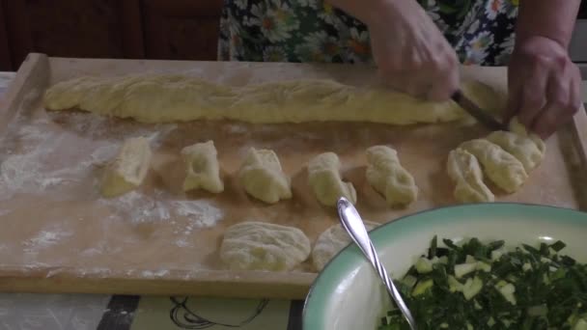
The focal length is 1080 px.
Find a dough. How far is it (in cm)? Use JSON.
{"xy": [249, 101], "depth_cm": 138.1}
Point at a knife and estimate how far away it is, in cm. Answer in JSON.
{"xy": [478, 112], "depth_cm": 136.5}
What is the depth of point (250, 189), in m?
1.249
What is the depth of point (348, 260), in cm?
94.0
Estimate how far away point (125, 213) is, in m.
1.218
